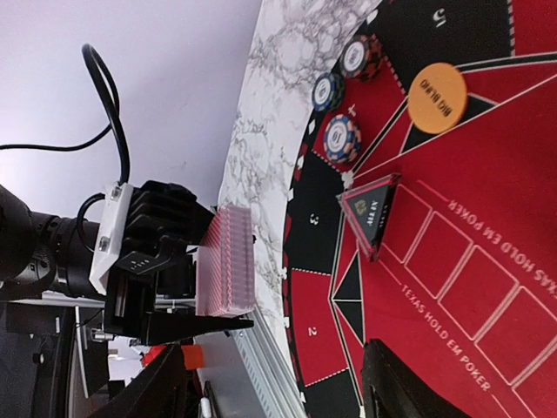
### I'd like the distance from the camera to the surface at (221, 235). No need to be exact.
7 in

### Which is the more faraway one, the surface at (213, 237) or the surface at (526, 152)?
the surface at (213, 237)

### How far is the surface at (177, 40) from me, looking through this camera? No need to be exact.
20 in

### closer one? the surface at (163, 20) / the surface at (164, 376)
the surface at (164, 376)

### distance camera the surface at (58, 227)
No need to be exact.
7 in

